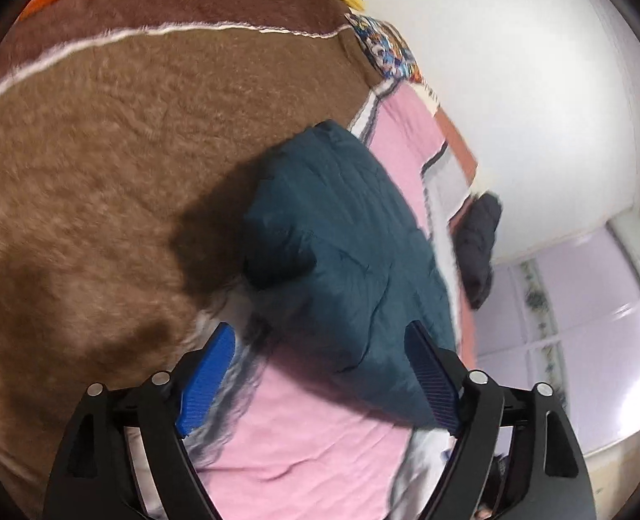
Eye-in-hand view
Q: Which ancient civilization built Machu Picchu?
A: The Inca
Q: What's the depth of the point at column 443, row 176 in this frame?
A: The depth is 115.7 cm.
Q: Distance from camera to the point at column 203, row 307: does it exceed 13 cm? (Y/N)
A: Y
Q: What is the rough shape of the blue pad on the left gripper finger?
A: Rectangular
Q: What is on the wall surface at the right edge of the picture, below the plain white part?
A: Pale lilac tiles
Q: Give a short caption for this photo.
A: Gripper reaching toward a puffy dark teal item
